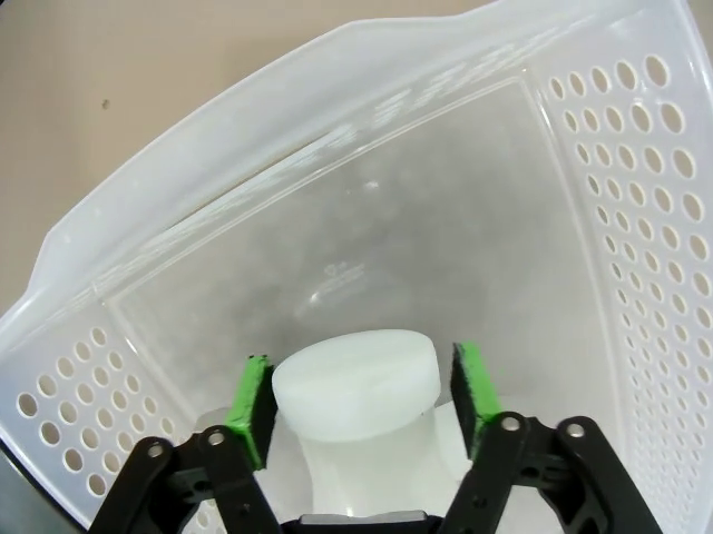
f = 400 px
Question: What is the distance between the camera and point [388, 199], in cm?
Answer: Roughly 14.1 centimeters.

Question: Which of the two, point [396, 391] or point [679, 118], is further from the camera?
Answer: Looks like point [396, 391].

Question: From this vantage point, how far off is point [118, 191], in cm?
Answer: Point [118, 191] sits about 6.7 centimeters away.

Question: What's the camera's distance to point [566, 237], in cm?
Answer: It's 14.7 centimeters away.

